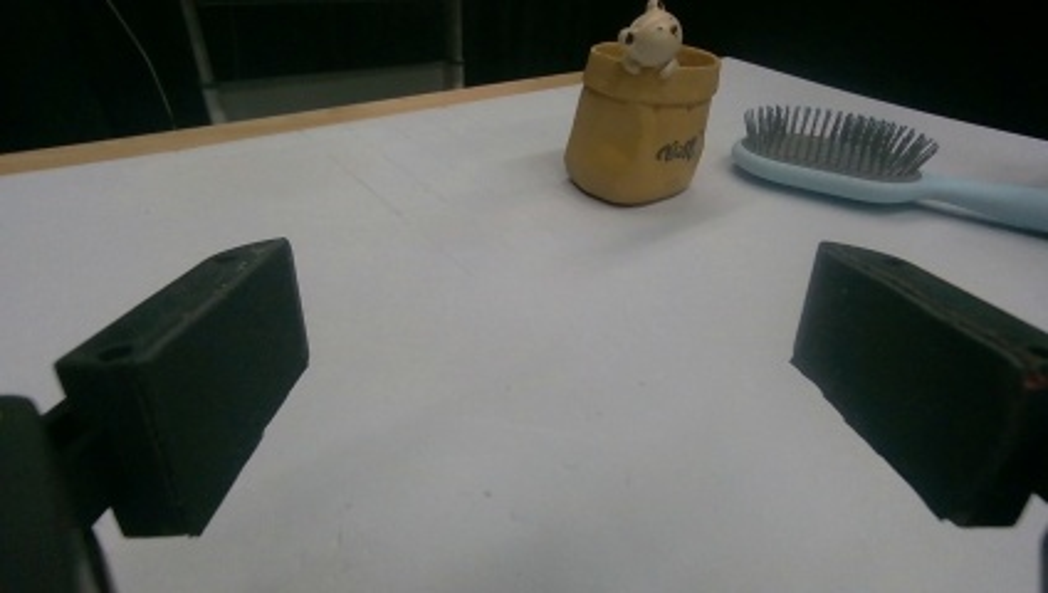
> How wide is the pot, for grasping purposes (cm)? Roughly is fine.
8
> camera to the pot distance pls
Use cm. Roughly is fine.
29
